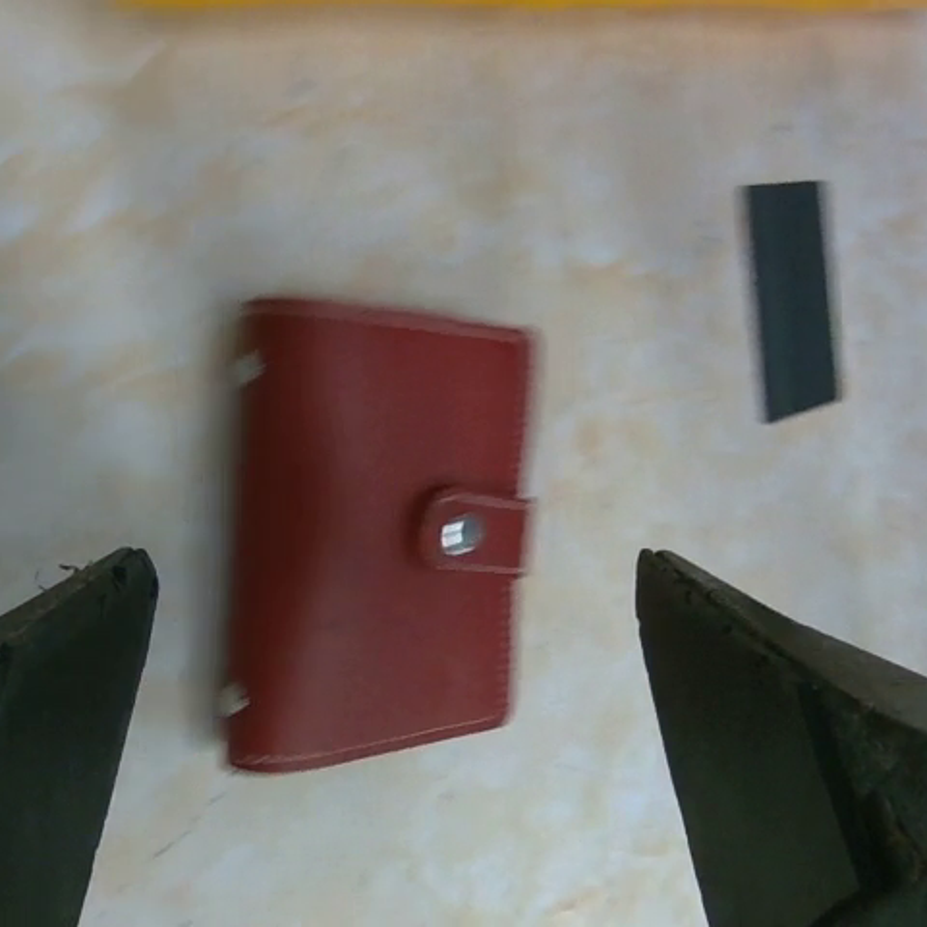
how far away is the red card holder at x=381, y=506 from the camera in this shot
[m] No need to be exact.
0.19 m
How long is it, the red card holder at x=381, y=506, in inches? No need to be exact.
4 in
